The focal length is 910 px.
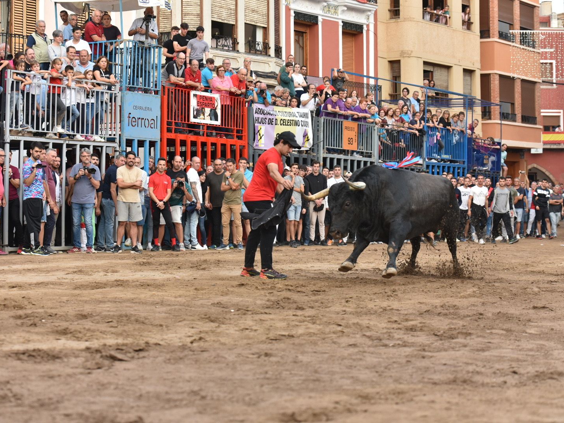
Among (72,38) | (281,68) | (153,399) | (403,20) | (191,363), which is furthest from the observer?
(403,20)

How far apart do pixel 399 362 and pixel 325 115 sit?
1774 centimetres

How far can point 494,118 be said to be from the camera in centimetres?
4309

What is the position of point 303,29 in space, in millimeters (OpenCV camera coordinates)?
(793, -6773, 33688)

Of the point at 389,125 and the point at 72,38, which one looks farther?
the point at 389,125

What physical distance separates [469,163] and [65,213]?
1720 centimetres

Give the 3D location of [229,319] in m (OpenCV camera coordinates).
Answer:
(-0.47, 0.98, 8.20)

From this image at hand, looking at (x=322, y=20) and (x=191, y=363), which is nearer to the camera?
(x=191, y=363)

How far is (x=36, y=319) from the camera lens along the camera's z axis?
7.85 metres

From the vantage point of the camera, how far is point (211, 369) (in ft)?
19.5

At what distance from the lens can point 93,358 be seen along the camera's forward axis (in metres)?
6.20

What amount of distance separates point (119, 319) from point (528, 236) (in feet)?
80.0

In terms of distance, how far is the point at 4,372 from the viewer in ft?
18.7

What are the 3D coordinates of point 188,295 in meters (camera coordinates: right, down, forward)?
(-1.03, 0.92, 9.98)

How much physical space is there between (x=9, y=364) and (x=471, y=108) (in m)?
30.7

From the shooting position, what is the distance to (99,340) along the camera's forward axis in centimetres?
689

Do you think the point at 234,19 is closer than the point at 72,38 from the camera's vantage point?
No

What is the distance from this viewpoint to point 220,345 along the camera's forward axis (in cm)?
689

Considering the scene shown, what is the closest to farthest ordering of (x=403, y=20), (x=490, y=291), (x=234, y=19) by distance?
(x=490, y=291), (x=234, y=19), (x=403, y=20)

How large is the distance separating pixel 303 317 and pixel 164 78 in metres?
12.8

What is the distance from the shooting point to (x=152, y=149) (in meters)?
20.7

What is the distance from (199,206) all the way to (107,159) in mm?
2491

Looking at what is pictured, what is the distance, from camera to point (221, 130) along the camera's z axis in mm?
20750
